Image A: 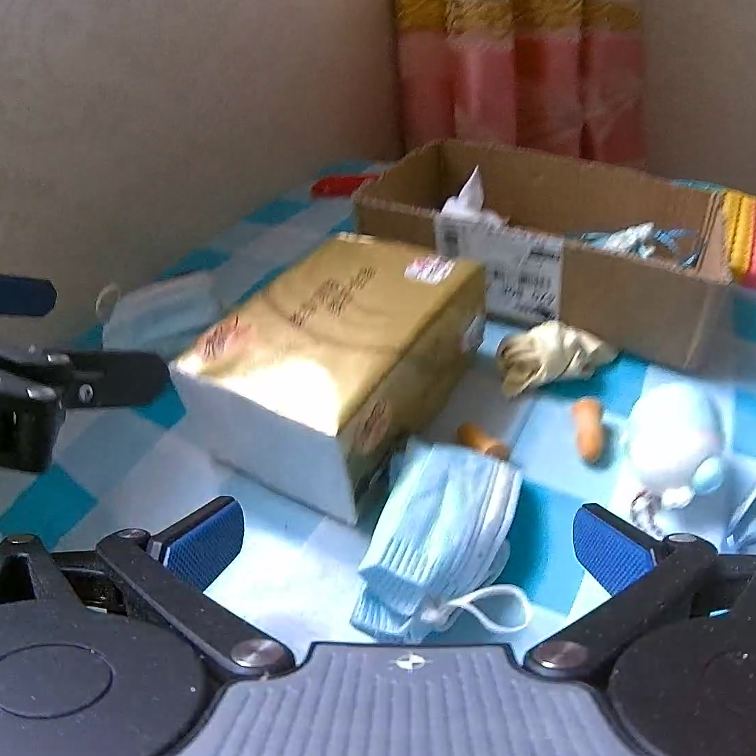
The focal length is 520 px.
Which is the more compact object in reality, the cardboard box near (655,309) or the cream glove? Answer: The cream glove
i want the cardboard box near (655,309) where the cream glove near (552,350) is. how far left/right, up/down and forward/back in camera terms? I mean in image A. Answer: 6.0 centimetres left; 2.3 centimetres down; 0.0 centimetres forward
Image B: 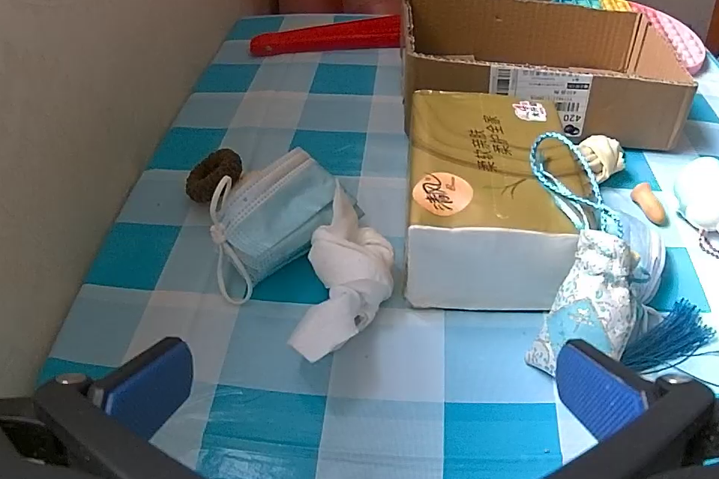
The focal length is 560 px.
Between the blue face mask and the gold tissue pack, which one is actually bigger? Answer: The gold tissue pack
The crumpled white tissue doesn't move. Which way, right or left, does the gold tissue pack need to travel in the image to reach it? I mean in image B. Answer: Left
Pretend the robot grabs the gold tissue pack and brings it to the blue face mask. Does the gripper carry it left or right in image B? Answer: Left
